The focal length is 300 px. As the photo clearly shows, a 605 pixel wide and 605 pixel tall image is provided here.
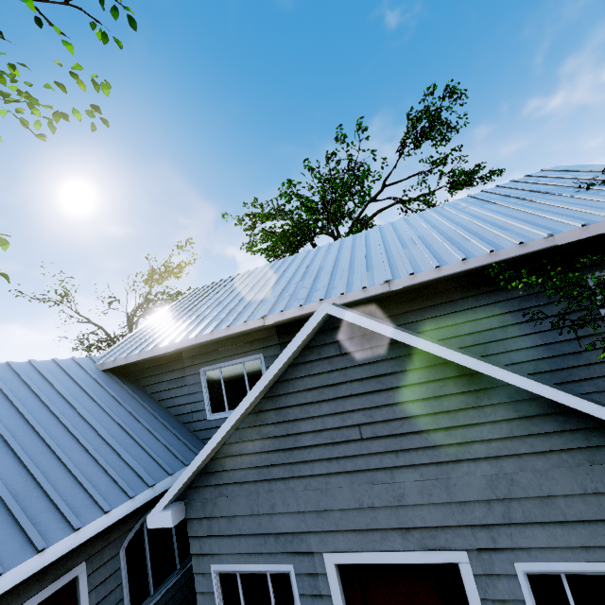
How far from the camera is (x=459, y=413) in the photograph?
3.64m

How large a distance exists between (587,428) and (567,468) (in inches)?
18.7

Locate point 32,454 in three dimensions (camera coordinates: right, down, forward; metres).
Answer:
(-4.97, 2.79, 5.57)

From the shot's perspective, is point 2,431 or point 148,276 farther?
point 148,276

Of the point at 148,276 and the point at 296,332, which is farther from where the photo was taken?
the point at 148,276

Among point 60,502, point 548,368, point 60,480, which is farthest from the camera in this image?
point 548,368

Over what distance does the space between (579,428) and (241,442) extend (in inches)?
165

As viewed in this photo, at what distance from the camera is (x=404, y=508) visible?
146 inches

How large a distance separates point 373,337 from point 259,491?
2769mm

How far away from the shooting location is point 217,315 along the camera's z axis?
8.96 meters

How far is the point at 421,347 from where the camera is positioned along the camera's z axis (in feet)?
11.7

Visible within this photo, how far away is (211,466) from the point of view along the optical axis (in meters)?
4.68

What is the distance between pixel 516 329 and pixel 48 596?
9.21 metres

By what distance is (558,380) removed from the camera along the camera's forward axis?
226 inches

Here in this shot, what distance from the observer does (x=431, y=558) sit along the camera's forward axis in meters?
3.55

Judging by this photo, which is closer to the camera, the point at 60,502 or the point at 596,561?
the point at 596,561

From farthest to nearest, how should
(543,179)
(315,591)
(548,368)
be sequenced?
(543,179), (548,368), (315,591)

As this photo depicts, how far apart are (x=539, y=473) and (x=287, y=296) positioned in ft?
19.2

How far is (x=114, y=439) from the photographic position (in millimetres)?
6824

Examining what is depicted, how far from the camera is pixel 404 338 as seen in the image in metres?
3.65

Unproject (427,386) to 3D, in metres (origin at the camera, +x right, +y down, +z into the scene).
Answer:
(1.57, 1.05, 3.79)

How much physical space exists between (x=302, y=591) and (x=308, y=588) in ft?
0.35

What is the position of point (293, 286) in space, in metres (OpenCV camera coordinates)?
(-0.25, -0.44, 8.52)
